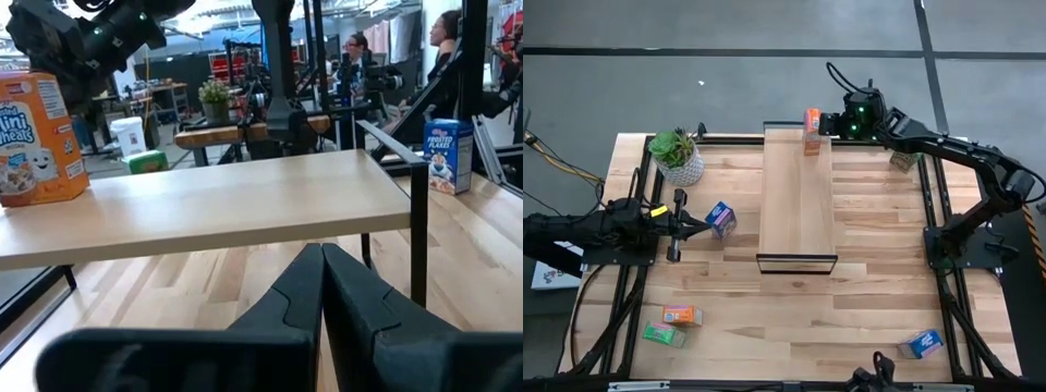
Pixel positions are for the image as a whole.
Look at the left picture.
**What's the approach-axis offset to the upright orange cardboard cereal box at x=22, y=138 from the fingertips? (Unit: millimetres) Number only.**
234

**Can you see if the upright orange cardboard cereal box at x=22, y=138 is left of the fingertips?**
Yes

